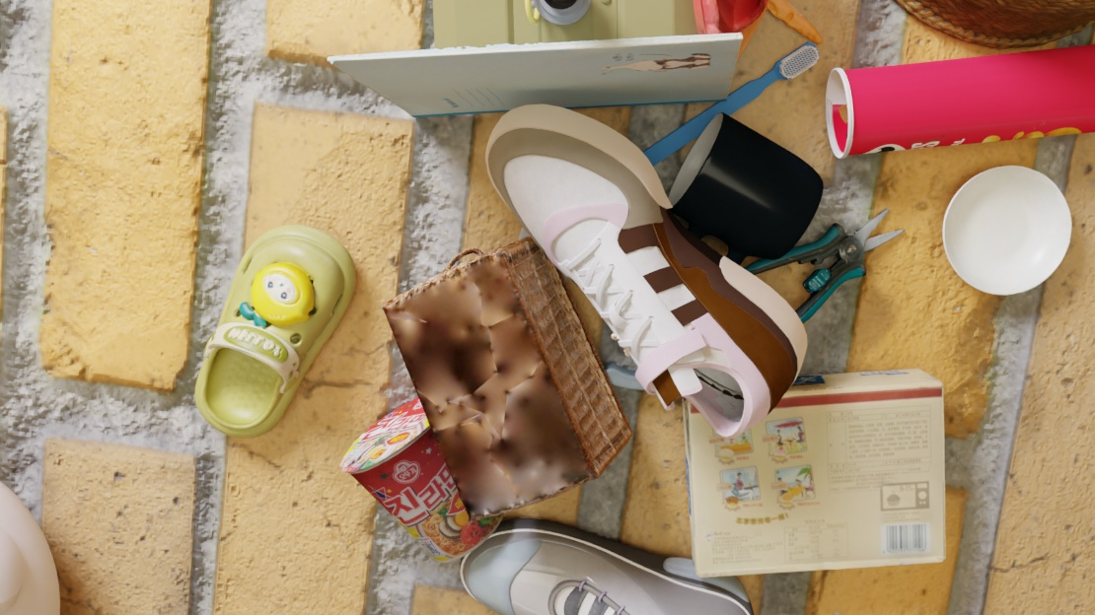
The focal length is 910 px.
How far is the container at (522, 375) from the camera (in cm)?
69.0
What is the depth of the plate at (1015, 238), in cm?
73.7
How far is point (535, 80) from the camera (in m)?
0.63
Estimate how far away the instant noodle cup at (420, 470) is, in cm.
73.0
